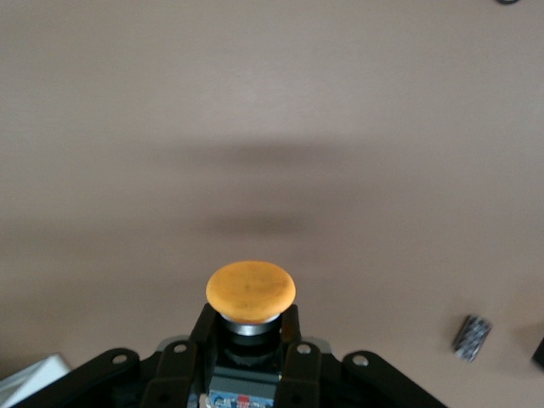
Give me the range from the camera to pixel column 281, row 225. Measure in metres.
0.46
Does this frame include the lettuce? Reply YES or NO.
NO.
